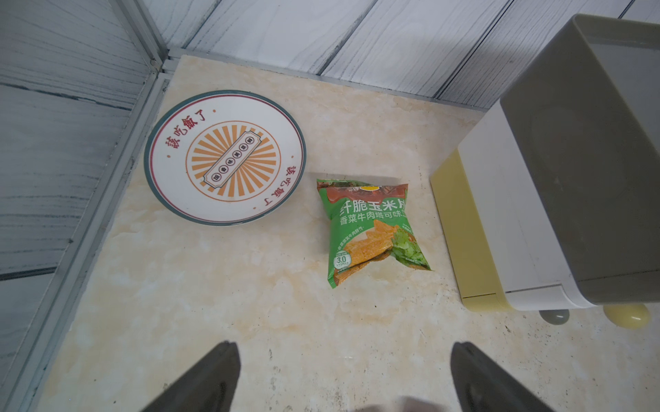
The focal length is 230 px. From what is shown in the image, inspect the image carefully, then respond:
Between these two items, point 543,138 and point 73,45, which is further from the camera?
point 73,45

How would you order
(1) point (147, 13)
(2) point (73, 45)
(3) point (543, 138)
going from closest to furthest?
1. (3) point (543, 138)
2. (2) point (73, 45)
3. (1) point (147, 13)

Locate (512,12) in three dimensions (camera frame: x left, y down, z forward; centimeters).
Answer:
(-25.3, -28.0, 33.4)

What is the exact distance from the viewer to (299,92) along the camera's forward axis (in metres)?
0.386

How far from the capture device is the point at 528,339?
12.06 inches

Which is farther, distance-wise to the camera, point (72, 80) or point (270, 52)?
point (270, 52)

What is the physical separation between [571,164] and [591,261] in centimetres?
6.9

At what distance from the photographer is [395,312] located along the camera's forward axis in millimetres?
291

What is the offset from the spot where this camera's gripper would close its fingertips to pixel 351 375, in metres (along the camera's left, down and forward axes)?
(-0.016, 0.115, 0.165)

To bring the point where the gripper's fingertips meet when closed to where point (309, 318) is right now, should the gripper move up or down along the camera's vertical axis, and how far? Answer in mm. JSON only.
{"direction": "down", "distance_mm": 60}

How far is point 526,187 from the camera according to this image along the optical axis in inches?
8.40

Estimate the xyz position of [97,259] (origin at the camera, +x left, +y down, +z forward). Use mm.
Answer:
(273, 43, 261)

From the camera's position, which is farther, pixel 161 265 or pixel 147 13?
pixel 147 13

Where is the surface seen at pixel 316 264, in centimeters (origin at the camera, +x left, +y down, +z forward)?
(2.7, 5.5, 29.5)

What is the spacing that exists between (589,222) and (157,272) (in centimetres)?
40.6

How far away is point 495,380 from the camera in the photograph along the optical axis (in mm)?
69

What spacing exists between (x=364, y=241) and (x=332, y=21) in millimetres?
315

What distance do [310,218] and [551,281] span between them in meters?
0.252

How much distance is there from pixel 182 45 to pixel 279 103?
0.183 meters

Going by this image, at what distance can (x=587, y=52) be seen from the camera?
0.545ft

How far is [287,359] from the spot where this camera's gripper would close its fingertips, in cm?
19.5

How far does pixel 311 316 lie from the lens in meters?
0.274

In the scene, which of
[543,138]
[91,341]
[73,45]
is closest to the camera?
[543,138]

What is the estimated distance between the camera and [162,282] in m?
0.260

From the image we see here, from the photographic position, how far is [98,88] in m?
0.326

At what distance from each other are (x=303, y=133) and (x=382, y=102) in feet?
0.524

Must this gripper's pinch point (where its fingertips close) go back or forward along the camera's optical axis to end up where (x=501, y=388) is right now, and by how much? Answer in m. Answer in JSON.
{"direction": "back", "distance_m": 0.029}
